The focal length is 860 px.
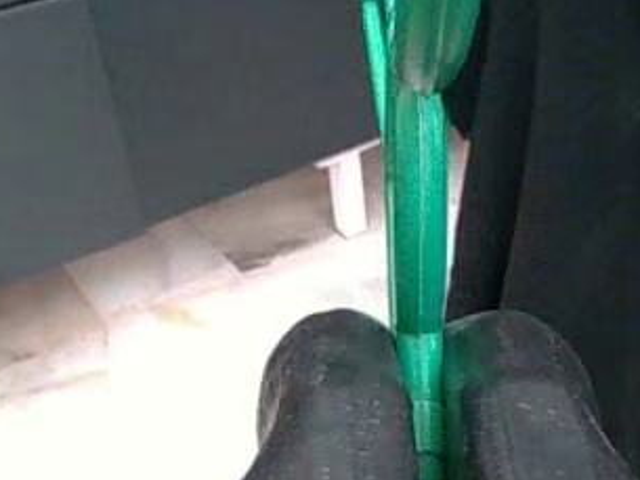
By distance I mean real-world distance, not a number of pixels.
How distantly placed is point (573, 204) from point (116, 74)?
58.2 cm

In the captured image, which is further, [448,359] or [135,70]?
[135,70]

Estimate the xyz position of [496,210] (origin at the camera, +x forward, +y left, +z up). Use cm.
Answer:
(59.2, -12.4, 1.9)

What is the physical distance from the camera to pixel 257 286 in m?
1.270

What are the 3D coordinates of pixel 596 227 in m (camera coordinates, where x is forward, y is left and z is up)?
(0.550, -0.182, 0.007)

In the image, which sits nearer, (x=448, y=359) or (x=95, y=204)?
(x=448, y=359)

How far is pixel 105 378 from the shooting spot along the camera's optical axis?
1.146 metres

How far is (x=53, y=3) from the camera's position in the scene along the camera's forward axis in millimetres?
889

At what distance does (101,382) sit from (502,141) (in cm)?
75.8

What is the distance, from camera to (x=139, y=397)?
111.3 cm

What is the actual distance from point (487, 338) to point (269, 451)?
0.025 metres

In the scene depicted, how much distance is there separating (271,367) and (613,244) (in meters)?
0.503

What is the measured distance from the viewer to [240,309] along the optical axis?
1.230 m

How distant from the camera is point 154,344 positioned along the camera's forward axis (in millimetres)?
1186

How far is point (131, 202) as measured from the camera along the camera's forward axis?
1.032 meters

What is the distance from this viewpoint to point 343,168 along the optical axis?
123.3 centimetres

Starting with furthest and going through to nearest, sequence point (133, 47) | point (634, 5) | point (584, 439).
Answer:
point (133, 47), point (634, 5), point (584, 439)

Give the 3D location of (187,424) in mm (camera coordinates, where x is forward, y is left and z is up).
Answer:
(1067, 166, -236)

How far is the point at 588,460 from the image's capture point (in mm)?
65

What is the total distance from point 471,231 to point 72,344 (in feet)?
2.495

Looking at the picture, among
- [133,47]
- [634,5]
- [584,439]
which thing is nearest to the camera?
[584,439]

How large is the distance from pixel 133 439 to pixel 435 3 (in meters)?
1.051
